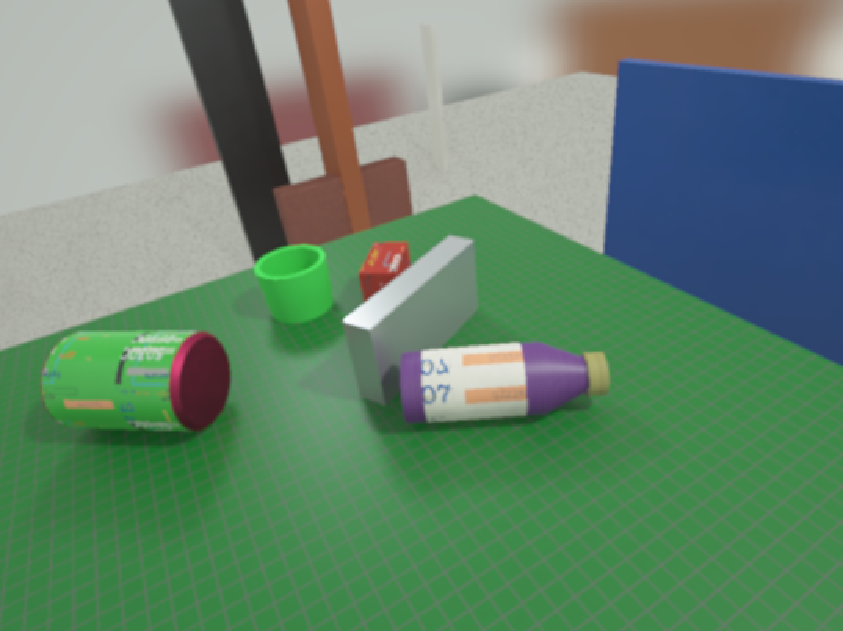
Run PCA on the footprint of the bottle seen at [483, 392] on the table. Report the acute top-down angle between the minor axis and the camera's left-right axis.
84°.
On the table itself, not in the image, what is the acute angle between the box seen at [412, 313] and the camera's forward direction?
38°.
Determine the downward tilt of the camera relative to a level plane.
34°.
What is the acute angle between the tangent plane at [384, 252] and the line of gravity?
90°.
